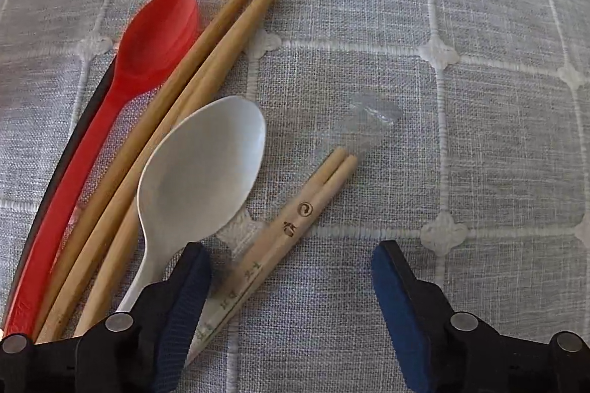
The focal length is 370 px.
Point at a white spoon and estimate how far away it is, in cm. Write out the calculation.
Location: (197, 179)
Edges: (144, 168), (214, 233)
Apparent span = √((214 - 144)² + (233 - 168)²) = 96 px
Actual span ≈ 3.2 cm
Distance = focal length × actual span / apparent span = 370 × 3.2 / 96 = 12.3 cm
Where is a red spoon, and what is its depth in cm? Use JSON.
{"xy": [163, 30], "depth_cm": 13.1}
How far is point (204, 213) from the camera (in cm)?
11.9
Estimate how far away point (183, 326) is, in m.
0.084
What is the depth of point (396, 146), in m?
0.130
